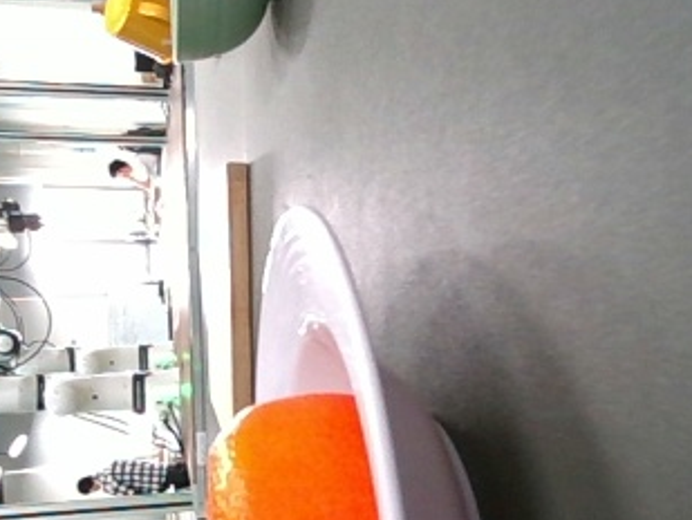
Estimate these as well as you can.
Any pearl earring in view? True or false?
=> False.
